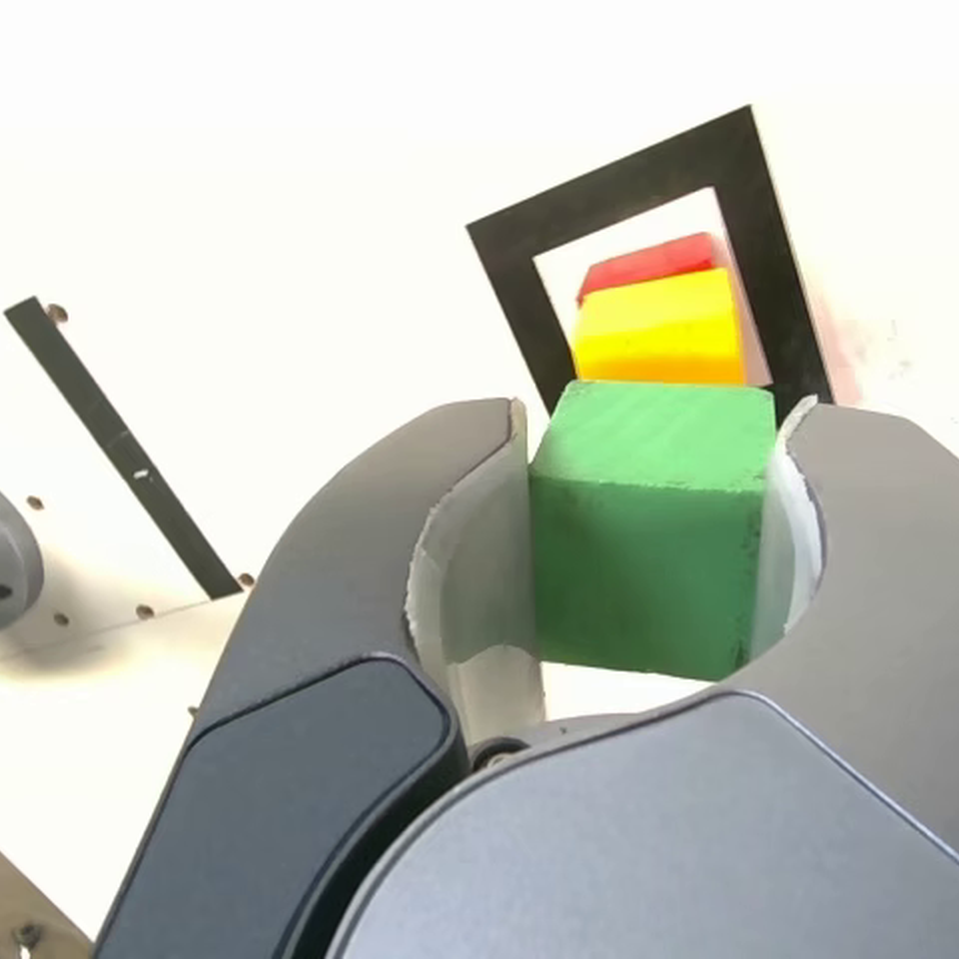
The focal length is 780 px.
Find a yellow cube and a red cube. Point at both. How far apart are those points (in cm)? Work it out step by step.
Yellow cube: pixel (666, 326), depth ≈ 18.5 cm
Red cube: pixel (652, 260), depth ≈ 24.9 cm
Gap across the image ≈ 3.4 cm
Depth gap = 24.9 − 18.5 = 6.4 cm
Straight-line distance = √(gap across the image² + depth gap²) = √(3.4² + 6.4²) = 7.2 cm
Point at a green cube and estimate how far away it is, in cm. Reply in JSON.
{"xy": [652, 530], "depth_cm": 11.5}
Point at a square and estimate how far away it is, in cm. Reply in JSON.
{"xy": [508, 260], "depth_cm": 26.5}
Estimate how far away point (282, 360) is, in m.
0.298
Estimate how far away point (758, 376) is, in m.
0.270
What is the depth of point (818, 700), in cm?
6.2
